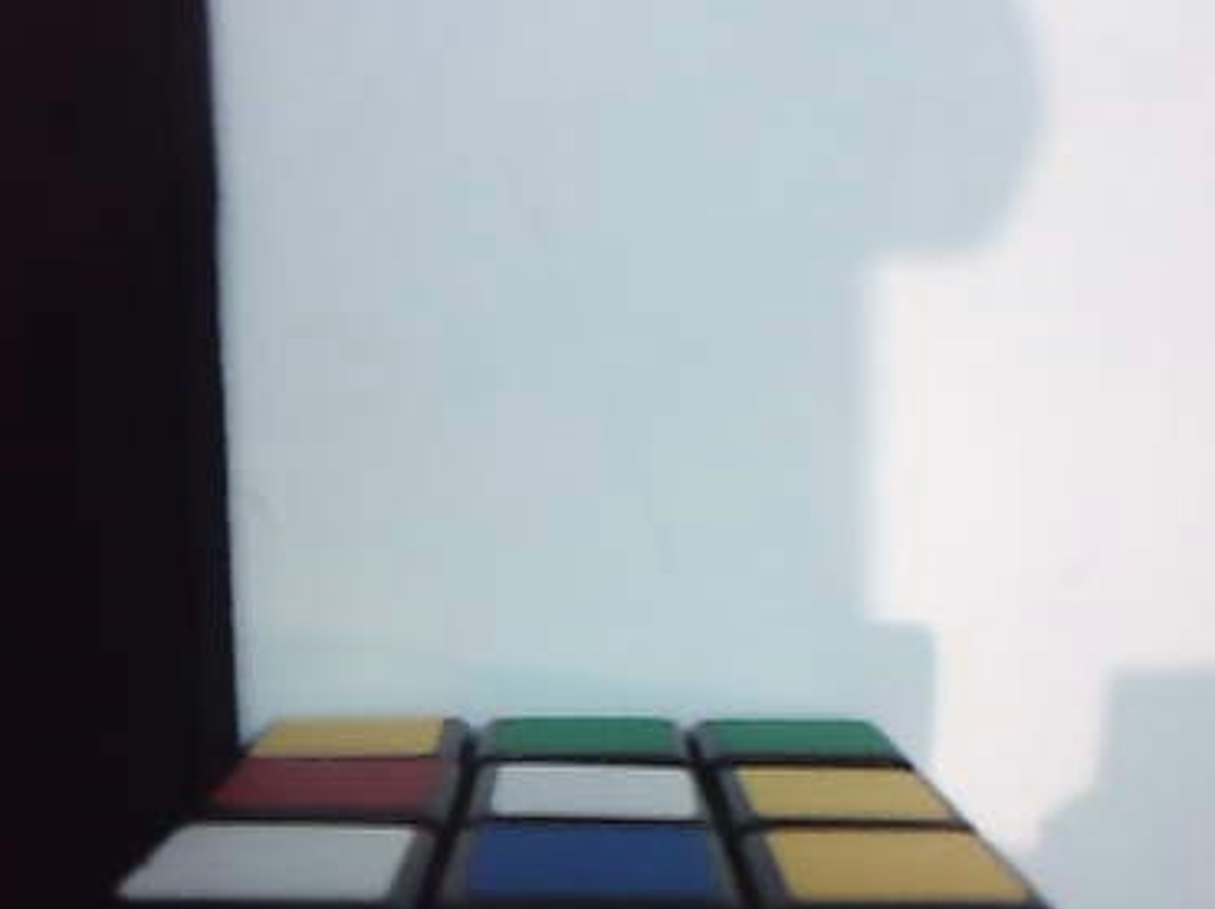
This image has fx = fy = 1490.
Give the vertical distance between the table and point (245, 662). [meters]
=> approximately 0.000 m
